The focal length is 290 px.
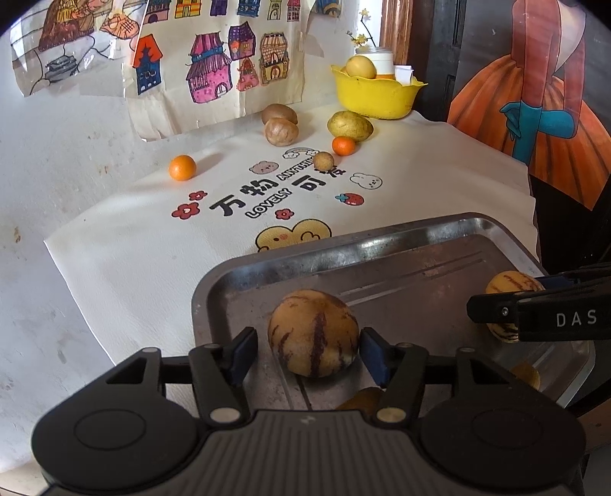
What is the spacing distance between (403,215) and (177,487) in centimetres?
30.3

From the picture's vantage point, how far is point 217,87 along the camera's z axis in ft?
1.172

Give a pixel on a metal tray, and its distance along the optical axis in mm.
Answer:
(344, 244), 219 mm

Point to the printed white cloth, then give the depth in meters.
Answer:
[153,260], 0.230 meters

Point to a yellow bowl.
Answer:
[376, 95]

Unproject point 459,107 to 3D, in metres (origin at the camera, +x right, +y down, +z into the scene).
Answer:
(0.476, -0.496, 0.699)

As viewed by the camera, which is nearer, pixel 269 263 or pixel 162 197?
pixel 269 263

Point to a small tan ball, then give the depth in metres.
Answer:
(324,160), 0.341 metres

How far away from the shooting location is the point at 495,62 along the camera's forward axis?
53.0 centimetres

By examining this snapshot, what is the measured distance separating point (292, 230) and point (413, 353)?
0.190m

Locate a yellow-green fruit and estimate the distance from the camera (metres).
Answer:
(350, 126), 0.397 metres

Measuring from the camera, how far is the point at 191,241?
0.249 metres

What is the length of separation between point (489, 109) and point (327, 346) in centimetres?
90.6

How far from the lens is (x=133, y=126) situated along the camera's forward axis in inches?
11.39

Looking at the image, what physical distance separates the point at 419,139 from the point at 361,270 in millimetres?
392

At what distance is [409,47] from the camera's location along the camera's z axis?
0.520m

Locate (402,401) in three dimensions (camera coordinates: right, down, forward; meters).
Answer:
(0.025, 0.036, 0.066)

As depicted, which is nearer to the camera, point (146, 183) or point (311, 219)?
point (311, 219)

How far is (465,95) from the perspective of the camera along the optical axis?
661mm

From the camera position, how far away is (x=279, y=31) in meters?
0.382

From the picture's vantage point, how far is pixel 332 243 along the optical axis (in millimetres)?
218

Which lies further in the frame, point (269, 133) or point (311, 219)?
point (269, 133)
